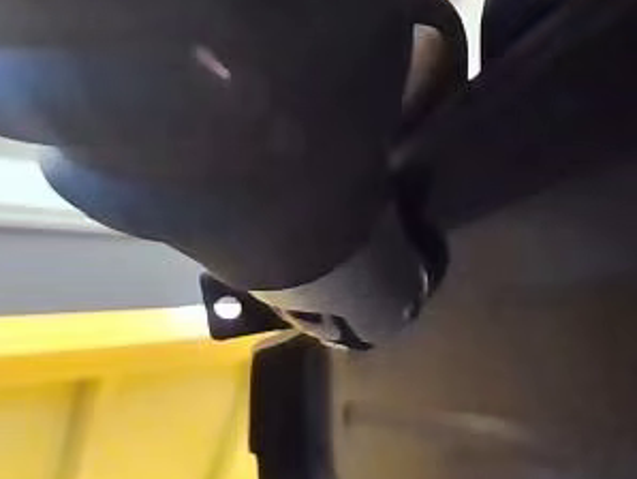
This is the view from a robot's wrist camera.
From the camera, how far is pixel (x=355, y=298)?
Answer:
96 millimetres
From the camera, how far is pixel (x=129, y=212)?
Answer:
77 millimetres
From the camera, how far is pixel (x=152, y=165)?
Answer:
69 millimetres
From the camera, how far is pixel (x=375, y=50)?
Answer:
65 millimetres
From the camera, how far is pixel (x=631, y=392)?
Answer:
81 millimetres
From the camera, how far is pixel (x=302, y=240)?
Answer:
81 millimetres
